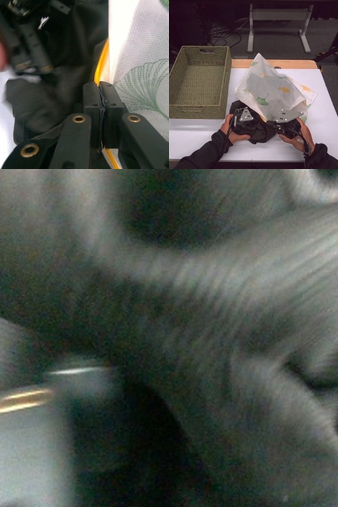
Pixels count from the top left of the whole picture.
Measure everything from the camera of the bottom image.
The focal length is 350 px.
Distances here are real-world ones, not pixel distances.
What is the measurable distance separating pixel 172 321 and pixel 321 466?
0.143 feet

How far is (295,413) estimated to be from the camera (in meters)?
0.070

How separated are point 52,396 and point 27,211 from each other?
0.039 metres

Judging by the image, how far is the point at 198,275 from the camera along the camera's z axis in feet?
0.230

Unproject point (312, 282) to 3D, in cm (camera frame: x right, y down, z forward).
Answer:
(3.0, -1.2, 6.8)

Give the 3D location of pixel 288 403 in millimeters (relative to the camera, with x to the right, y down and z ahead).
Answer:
(25, 14, 71)

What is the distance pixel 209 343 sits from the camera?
0.237 feet

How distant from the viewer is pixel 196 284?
70 mm

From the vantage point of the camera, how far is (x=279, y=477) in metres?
0.071

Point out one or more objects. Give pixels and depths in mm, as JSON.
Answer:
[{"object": "black garment", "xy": [256, 274], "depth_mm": 69}]

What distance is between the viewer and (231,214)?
0.255ft

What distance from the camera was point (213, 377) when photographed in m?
0.073

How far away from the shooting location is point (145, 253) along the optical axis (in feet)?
0.244
